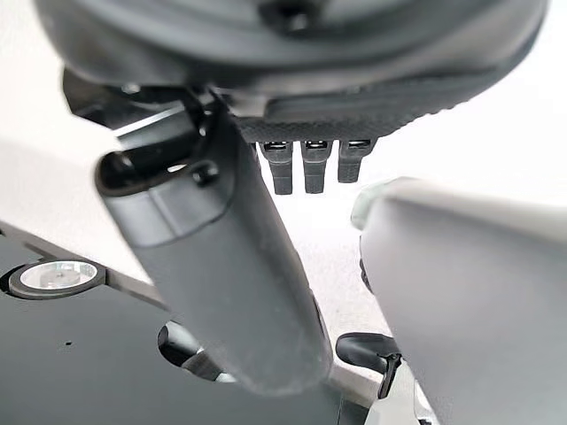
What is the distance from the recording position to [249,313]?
0.065 meters

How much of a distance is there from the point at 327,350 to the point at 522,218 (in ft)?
0.334

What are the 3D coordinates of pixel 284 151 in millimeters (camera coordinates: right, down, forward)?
(2, -37, 146)

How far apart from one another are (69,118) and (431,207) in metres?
0.822

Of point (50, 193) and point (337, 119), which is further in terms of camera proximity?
point (50, 193)

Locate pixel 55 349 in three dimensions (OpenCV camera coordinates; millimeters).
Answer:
(-399, 231, 469)

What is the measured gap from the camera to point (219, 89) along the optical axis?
0.054 metres

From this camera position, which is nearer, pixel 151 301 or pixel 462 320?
pixel 462 320

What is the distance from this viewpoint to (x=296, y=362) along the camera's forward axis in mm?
76

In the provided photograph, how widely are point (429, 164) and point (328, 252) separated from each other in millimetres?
232

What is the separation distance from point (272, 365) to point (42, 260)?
0.922m

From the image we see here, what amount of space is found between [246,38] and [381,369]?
0.592 metres

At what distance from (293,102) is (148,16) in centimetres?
3.2

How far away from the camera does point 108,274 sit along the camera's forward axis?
685 mm

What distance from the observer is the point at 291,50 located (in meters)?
0.048

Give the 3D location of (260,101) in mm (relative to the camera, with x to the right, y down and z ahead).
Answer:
(-5, -27, 61)

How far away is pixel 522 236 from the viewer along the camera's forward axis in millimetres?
109

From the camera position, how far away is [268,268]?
6.5cm

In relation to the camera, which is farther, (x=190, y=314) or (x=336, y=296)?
(x=336, y=296)

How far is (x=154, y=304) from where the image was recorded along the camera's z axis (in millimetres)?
647

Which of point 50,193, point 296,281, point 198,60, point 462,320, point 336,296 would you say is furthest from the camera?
point 50,193

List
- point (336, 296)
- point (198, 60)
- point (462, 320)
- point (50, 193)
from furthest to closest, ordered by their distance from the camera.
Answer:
1. point (50, 193)
2. point (336, 296)
3. point (462, 320)
4. point (198, 60)

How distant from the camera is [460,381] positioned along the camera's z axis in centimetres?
10.8
